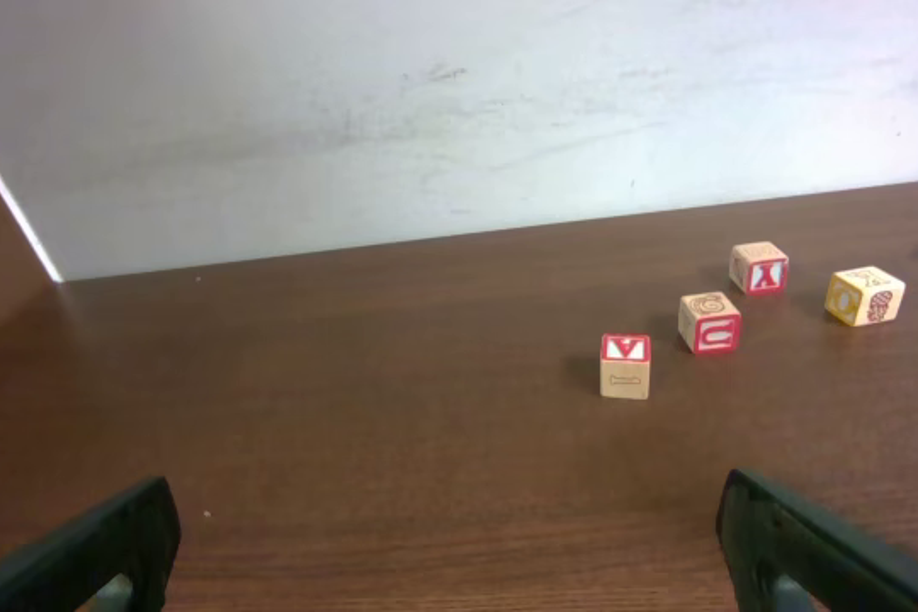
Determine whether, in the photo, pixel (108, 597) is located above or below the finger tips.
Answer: below
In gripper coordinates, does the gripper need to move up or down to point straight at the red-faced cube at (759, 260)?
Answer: down
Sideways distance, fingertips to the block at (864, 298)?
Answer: 28.5 centimeters to the right
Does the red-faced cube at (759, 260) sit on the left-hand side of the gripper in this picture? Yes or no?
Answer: no
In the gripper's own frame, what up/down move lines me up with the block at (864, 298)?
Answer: 8.8 centimeters down
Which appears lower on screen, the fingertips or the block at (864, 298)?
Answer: the fingertips
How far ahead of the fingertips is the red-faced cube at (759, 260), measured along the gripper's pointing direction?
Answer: approx. 33.1 centimeters
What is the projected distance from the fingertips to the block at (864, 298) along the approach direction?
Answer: approx. 27.0 centimeters
